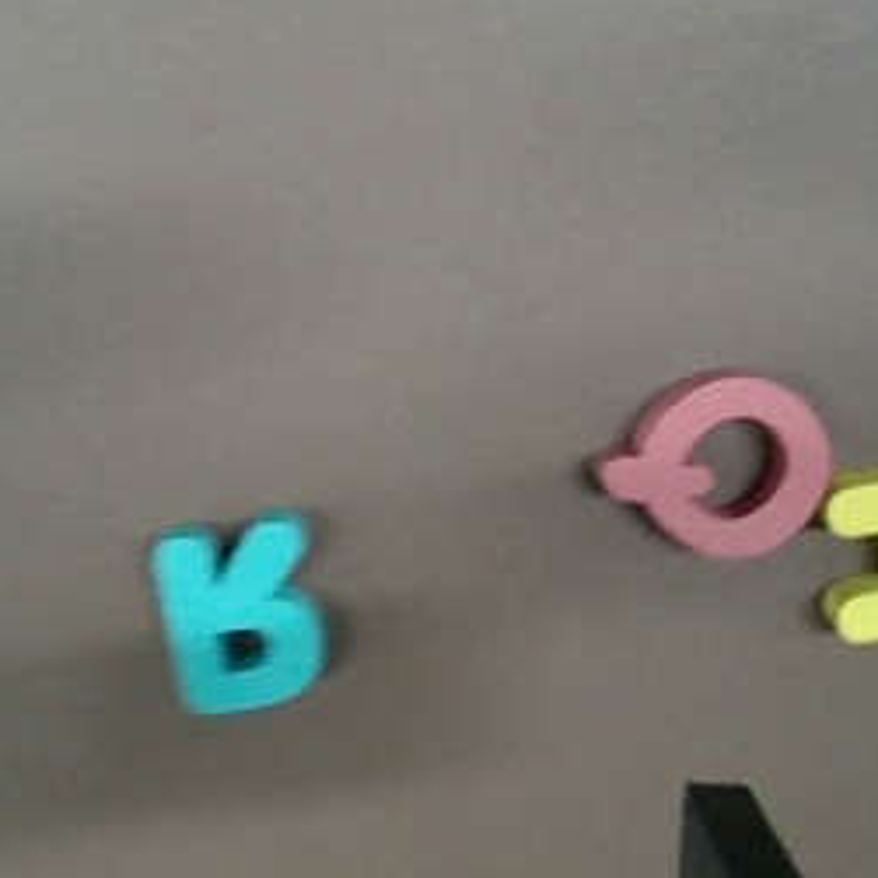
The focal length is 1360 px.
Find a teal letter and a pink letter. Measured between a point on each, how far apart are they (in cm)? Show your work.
Teal letter: at (243, 613), depth ≈ 23.5 cm
Pink letter: at (722, 466), depth ≈ 23.8 cm
Gap across the image ≈ 8.8 cm
Depth gap = 23.8 - 23.5 = 0.3 cm
Distance = √(gap across the image² + depth gap²) = √(8.8² + 0.3²) = 8.8 cm
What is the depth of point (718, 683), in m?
0.25
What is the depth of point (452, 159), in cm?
22.6
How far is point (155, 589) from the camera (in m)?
0.24
